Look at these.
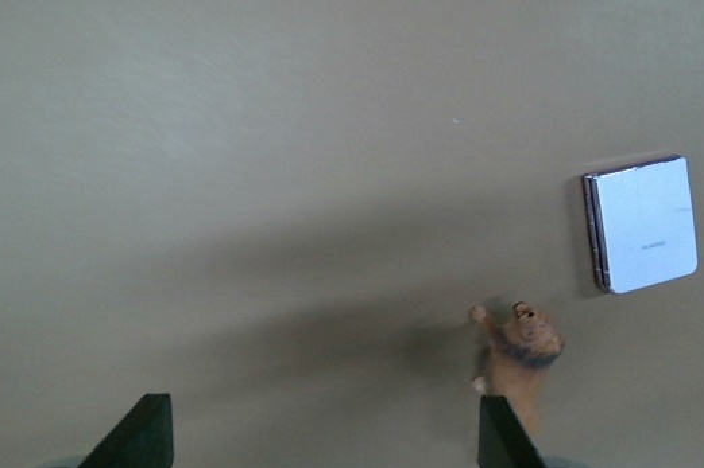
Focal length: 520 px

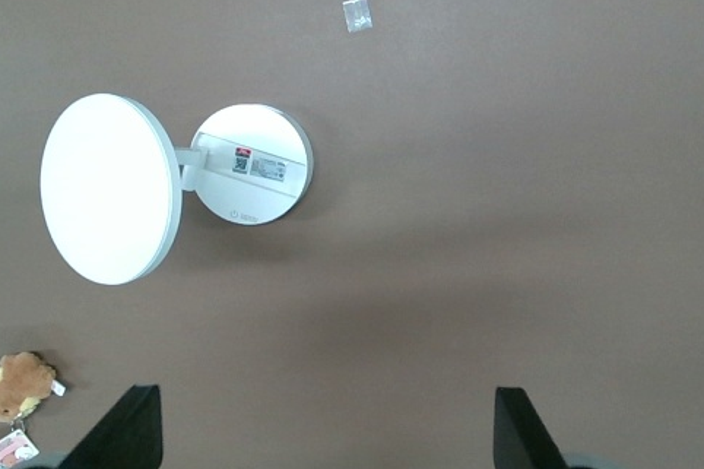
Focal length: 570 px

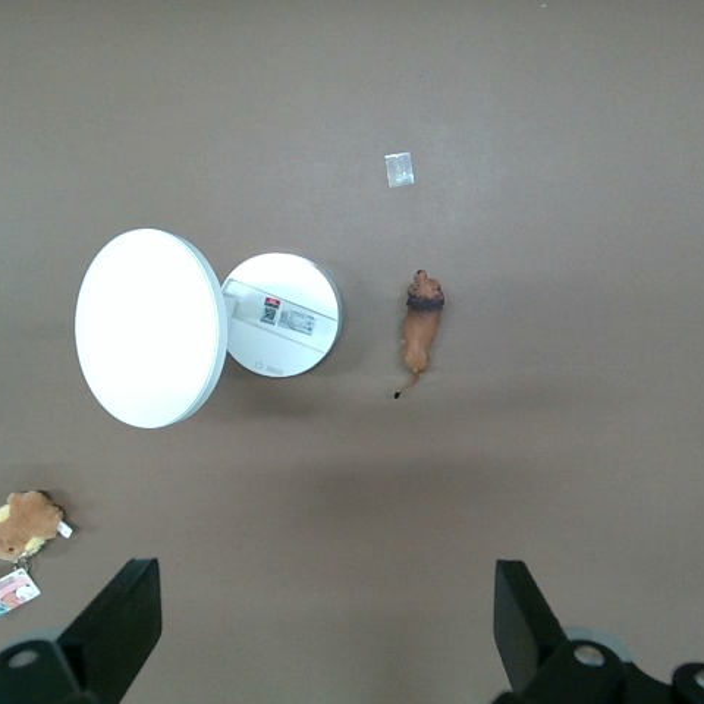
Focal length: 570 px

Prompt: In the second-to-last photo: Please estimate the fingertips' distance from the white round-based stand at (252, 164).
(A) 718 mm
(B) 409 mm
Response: (B) 409 mm

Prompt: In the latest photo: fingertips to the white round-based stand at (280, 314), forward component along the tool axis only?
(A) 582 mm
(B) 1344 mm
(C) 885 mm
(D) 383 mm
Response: (D) 383 mm

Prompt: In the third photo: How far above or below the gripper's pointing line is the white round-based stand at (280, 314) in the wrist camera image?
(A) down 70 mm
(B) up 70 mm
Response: (B) up 70 mm

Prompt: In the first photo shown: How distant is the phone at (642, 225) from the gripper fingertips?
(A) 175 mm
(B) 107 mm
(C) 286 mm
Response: (C) 286 mm

